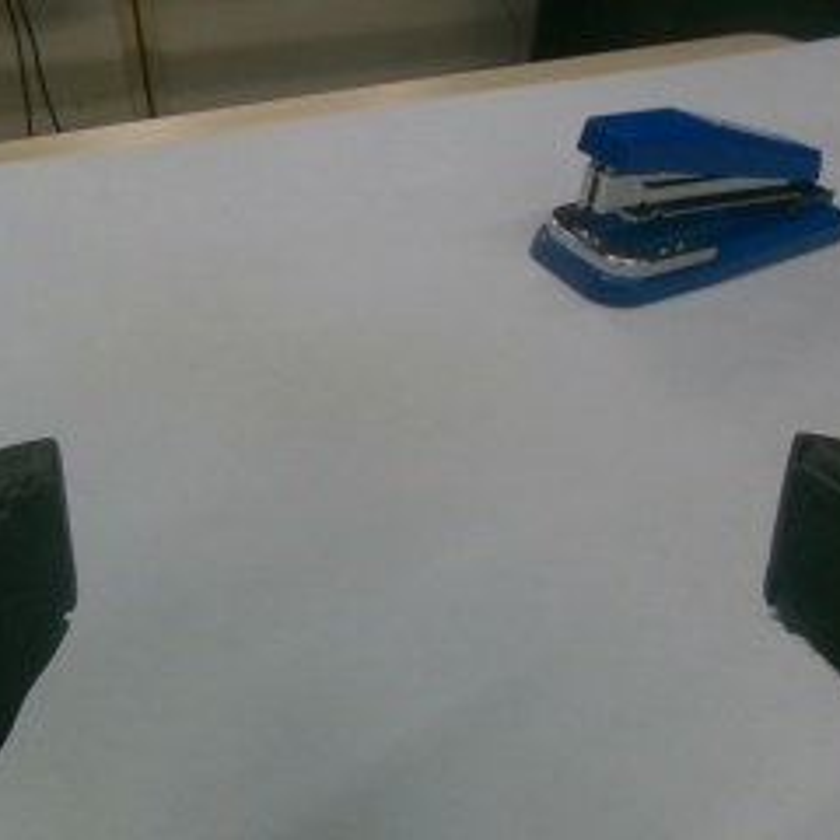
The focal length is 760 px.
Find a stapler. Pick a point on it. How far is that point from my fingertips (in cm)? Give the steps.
Where the fingertips would meet: pixel (408, 470), depth: about 11.4 cm
Stapler: pixel (701, 204), depth: about 29.0 cm
Forward = object depth - fingertip depth = 29.0 - 11.4 = 17.6 cm
Right of the fingertips: about 12.7 cm
Down from the fingertips: about -9.0 cm
Total distance = sqrt(forward^2 + right^2 + down^2) = sqrt(17.6^2 + 12.7^2 + (-9.0)^2) = 23.5 cm
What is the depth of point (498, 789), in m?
0.148
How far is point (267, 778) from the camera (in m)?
0.149
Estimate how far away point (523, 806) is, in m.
0.145
